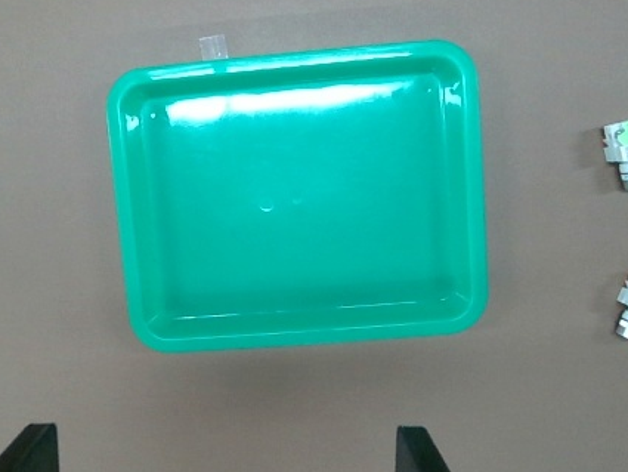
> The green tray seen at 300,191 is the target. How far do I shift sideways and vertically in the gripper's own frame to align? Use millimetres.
Right: 43 mm / up: 57 mm.
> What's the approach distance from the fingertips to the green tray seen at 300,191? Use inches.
Approximately 15.0 in.
